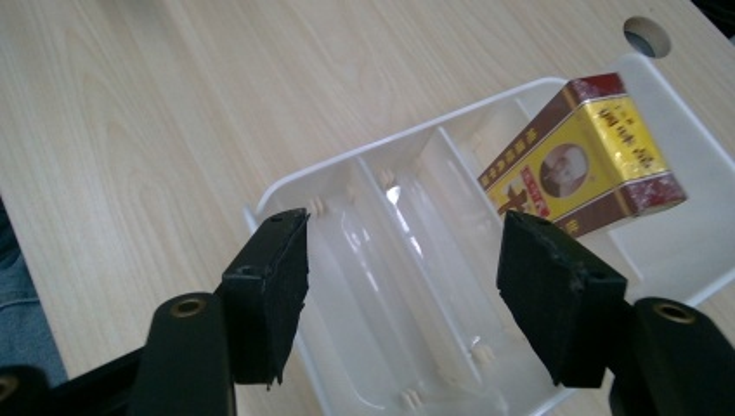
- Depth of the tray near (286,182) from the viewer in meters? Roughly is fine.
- 0.20 m
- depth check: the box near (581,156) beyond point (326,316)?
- no
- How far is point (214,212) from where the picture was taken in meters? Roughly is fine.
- 0.24 m
